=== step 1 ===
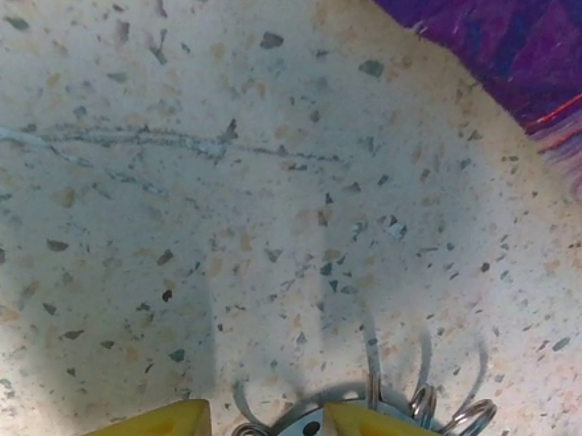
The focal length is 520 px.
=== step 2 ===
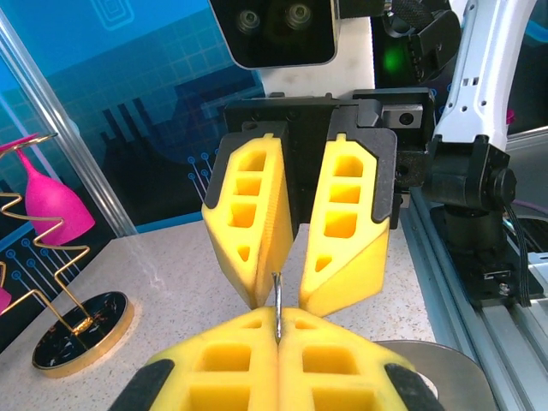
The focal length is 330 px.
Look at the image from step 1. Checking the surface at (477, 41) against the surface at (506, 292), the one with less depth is the surface at (477, 41).
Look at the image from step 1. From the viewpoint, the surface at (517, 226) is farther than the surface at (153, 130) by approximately 3.8 cm.
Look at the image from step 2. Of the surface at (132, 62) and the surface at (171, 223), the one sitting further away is the surface at (171, 223).
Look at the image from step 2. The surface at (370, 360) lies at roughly 6.5 cm from the camera.
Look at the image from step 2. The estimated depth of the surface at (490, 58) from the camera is 34.0 cm.
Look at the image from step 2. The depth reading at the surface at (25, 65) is 71.5 cm.
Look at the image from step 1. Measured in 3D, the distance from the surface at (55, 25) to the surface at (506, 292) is 10.7 cm.
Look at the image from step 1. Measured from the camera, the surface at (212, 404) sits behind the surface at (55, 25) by 3.2 cm.
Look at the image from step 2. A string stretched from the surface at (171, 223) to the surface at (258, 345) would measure 84.5 cm.
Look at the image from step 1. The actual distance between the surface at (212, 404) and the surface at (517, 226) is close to 7.6 cm.
